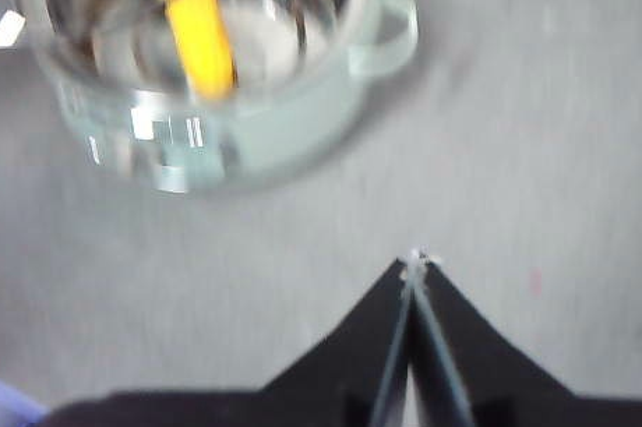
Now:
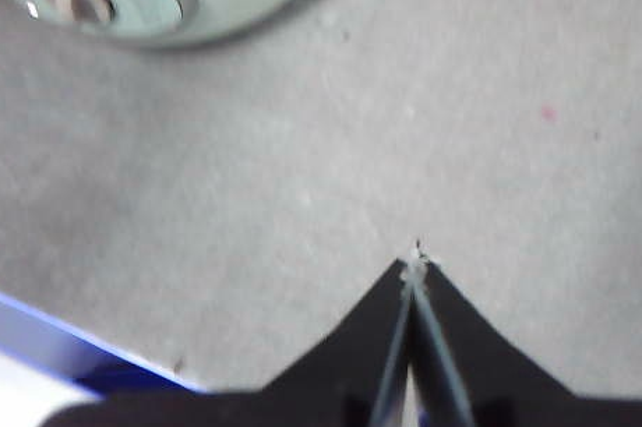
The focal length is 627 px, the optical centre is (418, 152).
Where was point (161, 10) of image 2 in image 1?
[206, 168]
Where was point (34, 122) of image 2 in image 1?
[70, 238]
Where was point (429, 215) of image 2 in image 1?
hidden
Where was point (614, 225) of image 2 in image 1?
hidden
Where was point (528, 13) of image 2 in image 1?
[529, 186]
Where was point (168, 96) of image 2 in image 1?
[197, 227]
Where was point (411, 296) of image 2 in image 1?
on the gripper
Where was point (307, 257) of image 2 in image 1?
hidden
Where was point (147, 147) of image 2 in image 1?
[171, 274]
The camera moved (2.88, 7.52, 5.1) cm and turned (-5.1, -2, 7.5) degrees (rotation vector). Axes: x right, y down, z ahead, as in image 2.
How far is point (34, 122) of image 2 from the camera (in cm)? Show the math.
In image 1: (70, 238)
Lens distortion: small
With the camera's turn undone = (70, 238) rotated by (5.1, 2, -7.5) degrees = (112, 223)
Parallax in y = 223 - 122 = 101 px
Pixels from centre = 223 - 152 = 71 px
Depth = (focal length * move down - pixels from centre * move ahead) / parallax = (627 * 7.52 - 71 * 5.1) / 101 = (4715.04 - 362.1) / 101 = 4352.94 / 101 = 43.1 cm
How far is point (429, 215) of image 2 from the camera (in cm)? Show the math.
In image 1: hidden, so can't triangulate
Depth ≈ 42.4 cm
